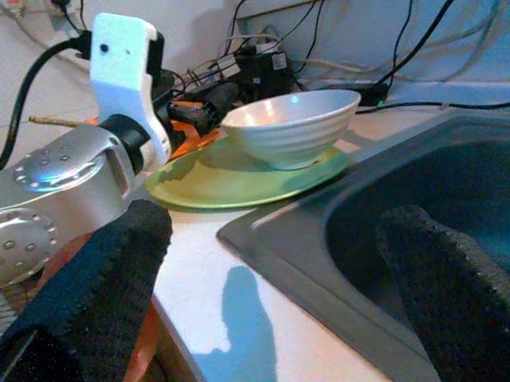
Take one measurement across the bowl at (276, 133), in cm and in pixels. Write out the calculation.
Real span ≈ 12.2 cm
Edge pixels: (233, 141), (349, 122)
Apparent span = √((349 − 233)² + (141 − 122)²) = 118 px
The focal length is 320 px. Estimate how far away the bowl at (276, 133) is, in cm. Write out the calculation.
Distance = focal length × real span ÷ apparent span = 320 × 12.2 ÷ 118 = 33.1 cm
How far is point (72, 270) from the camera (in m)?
0.064
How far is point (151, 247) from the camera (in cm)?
8.6
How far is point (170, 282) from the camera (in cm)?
24.1
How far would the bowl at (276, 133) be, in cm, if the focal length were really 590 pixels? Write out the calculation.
Distance = focal length × real span ÷ apparent span = 590 × 12.2 ÷ 118 = 61.0 cm
